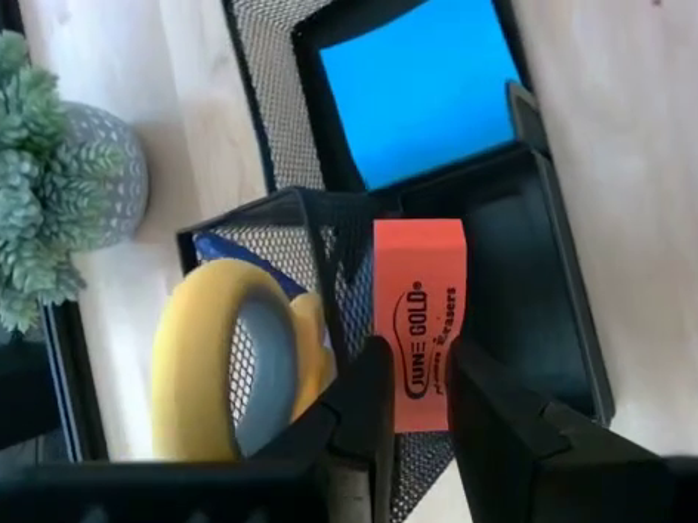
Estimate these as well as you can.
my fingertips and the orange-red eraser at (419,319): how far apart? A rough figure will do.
Around 0.01 meters, I'd say.

